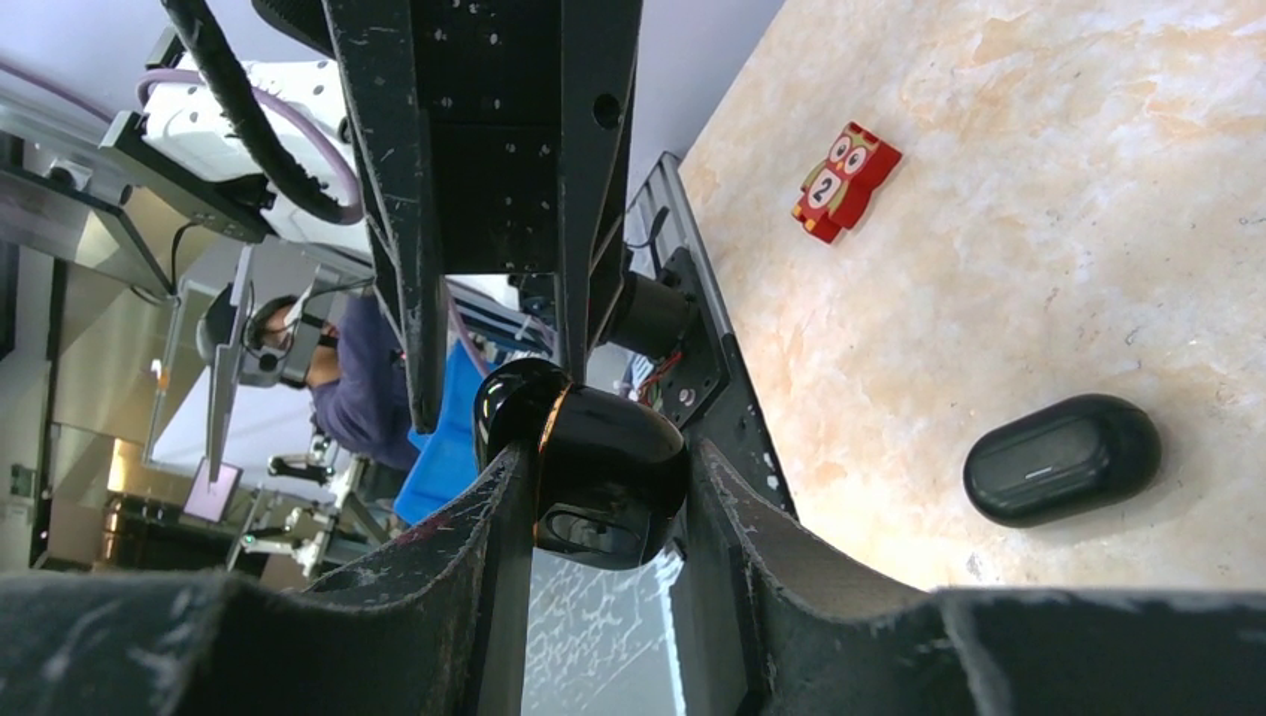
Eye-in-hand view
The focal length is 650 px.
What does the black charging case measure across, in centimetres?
3.7 cm
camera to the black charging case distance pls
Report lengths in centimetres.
22.1 cm
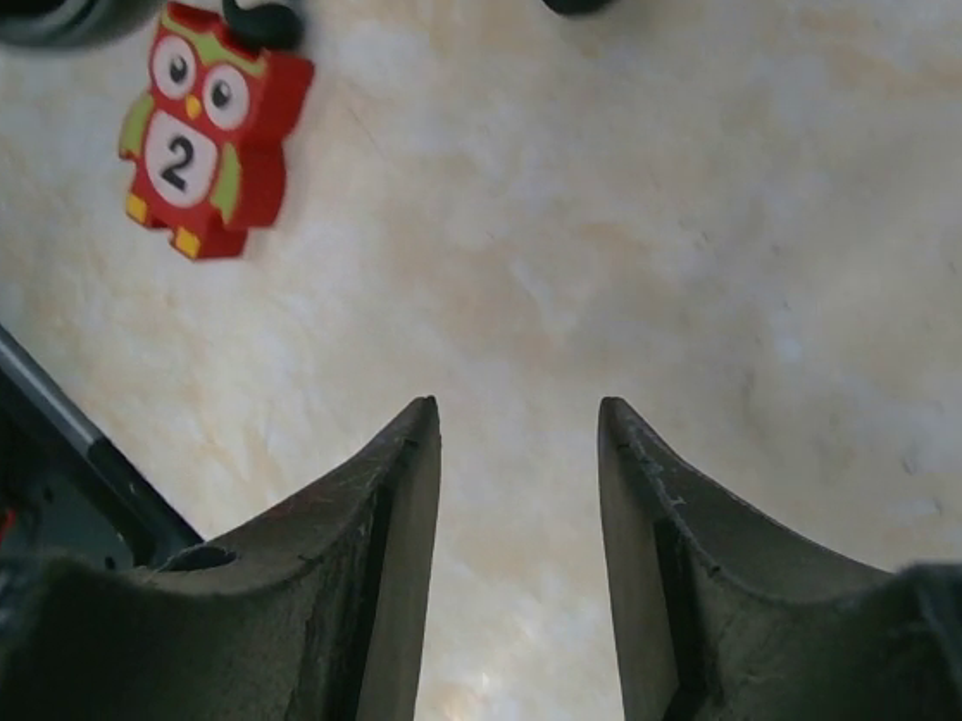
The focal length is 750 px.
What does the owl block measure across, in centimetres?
5.2 cm
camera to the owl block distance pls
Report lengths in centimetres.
21.9 cm
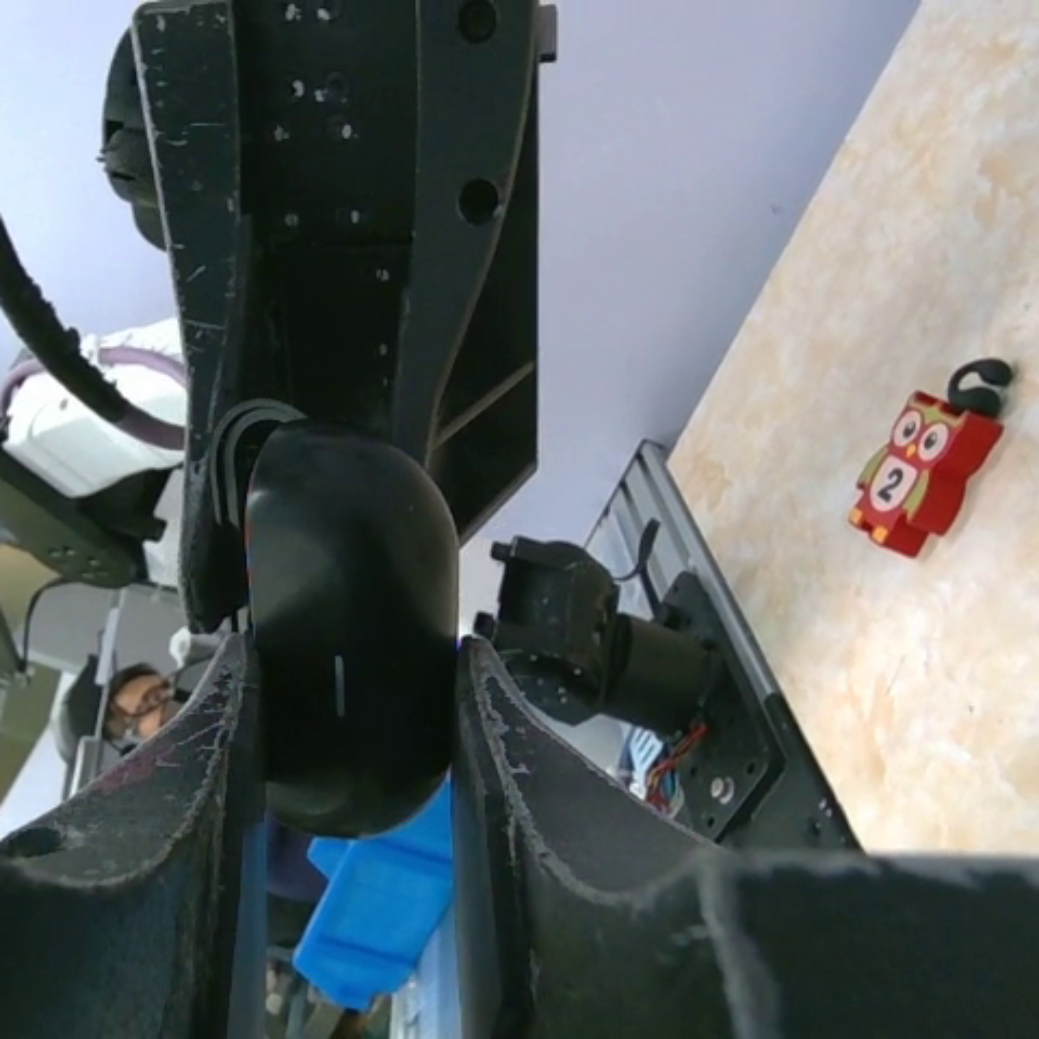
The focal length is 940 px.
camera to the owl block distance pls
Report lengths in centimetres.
41.1 cm
